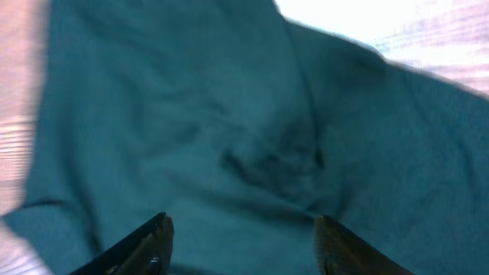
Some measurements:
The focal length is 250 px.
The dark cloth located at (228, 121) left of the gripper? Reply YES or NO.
YES
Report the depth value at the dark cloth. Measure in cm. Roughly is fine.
22 centimetres
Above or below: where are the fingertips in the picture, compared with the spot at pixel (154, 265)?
above
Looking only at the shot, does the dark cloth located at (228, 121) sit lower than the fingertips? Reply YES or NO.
NO
